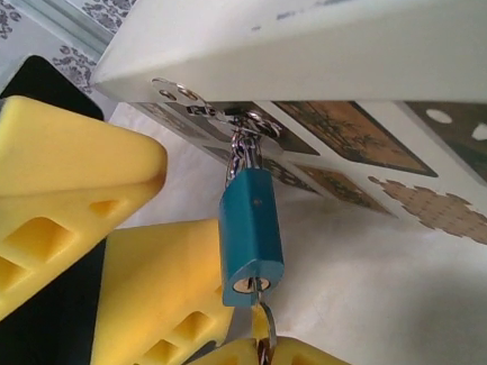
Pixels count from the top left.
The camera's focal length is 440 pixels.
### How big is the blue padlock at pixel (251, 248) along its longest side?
3.0cm.

